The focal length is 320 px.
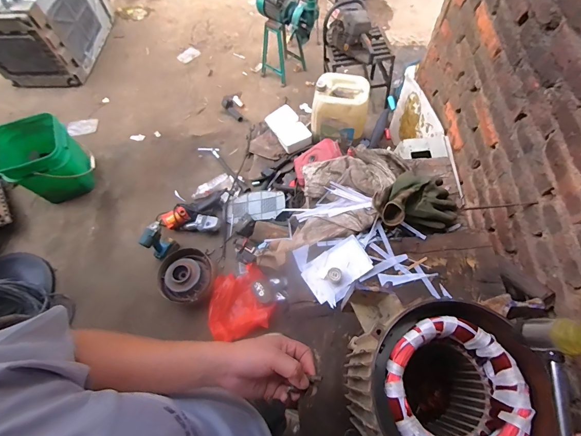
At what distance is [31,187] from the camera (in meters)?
1.68

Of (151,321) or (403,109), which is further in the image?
(403,109)

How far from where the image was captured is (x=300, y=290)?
0.71m

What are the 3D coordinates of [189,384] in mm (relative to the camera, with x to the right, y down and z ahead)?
(-127, 210, 410)

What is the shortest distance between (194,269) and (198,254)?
83mm

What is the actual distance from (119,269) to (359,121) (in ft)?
4.66

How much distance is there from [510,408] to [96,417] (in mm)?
443

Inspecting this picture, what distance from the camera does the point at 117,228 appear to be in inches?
68.46

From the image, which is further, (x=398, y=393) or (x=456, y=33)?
(x=456, y=33)

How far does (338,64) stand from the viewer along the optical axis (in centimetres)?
187.9

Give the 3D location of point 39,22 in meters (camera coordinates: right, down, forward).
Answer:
(-1.521, -1.185, 2.004)

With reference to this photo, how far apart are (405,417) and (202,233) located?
1.47 m

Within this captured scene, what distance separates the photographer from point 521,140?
3.027 feet

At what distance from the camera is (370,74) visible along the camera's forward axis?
227.4 centimetres

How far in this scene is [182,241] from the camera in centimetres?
170.0

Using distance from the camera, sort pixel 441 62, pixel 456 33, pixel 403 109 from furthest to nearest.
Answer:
1. pixel 403 109
2. pixel 441 62
3. pixel 456 33

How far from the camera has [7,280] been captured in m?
1.52

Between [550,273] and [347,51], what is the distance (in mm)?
1539

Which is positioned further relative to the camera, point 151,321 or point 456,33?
point 151,321

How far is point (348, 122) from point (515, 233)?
95.4 cm

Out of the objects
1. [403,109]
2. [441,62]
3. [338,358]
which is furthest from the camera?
[403,109]

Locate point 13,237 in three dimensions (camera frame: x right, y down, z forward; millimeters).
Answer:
(-1454, 101, 1742)

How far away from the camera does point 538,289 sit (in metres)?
0.81
